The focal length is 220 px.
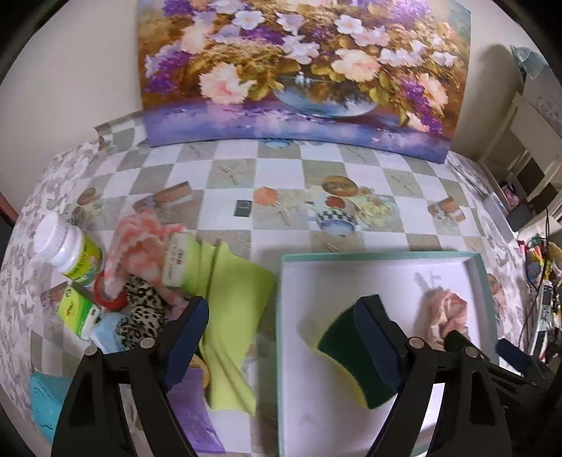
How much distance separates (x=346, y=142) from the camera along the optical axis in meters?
0.334

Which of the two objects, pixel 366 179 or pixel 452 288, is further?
pixel 366 179

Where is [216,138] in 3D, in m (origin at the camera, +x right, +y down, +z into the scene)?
(-0.107, -0.174, 0.326)

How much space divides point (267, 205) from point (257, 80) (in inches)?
7.84

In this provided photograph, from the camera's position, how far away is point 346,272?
225 mm

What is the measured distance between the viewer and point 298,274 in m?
0.221

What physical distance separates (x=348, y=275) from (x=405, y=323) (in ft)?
0.291

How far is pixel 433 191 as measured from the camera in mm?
299

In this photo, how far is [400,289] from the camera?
217mm

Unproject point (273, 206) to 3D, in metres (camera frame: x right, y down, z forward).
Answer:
(-0.008, -0.043, 0.264)

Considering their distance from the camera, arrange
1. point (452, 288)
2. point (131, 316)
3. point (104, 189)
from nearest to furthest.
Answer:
point (131, 316) < point (452, 288) < point (104, 189)

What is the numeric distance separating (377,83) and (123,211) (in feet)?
1.450

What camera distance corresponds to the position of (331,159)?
0.314m

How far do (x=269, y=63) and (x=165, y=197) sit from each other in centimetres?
25.1

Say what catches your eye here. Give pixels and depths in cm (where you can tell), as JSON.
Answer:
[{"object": "leopard print cloth", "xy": [141, 313], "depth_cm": 14.8}, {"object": "lime green cloth", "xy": [232, 302], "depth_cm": 20.0}, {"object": "flower painting", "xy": [302, 70], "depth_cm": 24.8}, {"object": "green box", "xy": [76, 311]}, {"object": "white-capped bottle", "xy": [67, 250]}, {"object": "crumpled pink floral cloth", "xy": [444, 313], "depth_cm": 18.2}]

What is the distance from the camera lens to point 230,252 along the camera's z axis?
229 millimetres

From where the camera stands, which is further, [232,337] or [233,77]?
[233,77]

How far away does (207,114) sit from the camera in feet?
0.962
